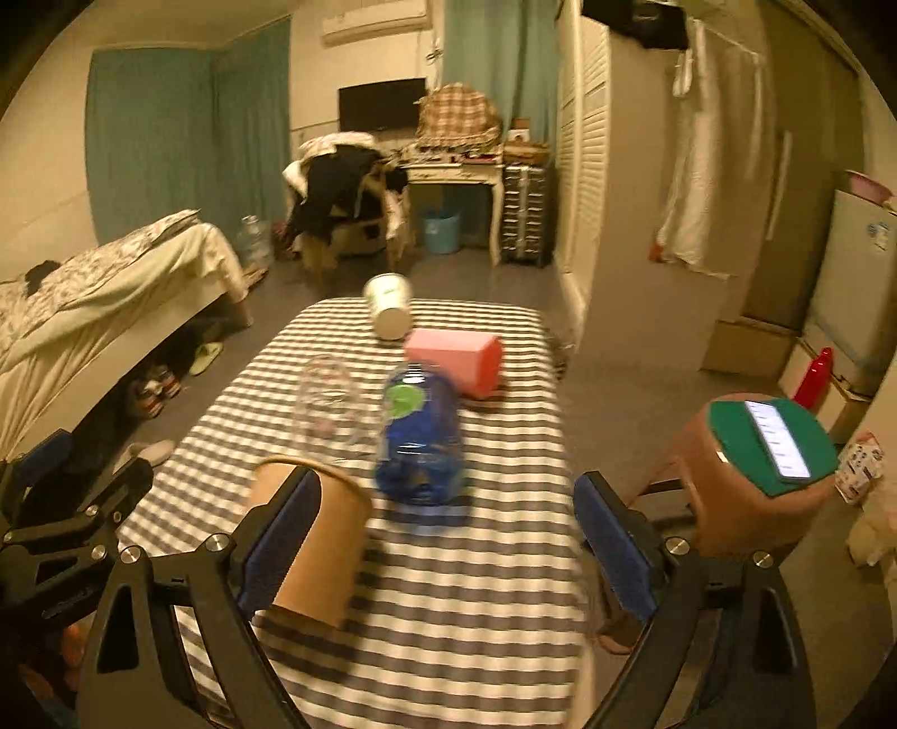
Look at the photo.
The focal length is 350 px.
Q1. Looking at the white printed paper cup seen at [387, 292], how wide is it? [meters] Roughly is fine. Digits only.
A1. 0.05

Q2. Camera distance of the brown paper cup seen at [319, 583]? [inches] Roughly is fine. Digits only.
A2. 6

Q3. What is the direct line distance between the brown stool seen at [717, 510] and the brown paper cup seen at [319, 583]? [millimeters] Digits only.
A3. 450

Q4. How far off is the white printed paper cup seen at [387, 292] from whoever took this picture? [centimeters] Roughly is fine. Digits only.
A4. 45

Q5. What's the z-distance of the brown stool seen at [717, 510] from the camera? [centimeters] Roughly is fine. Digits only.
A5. 32

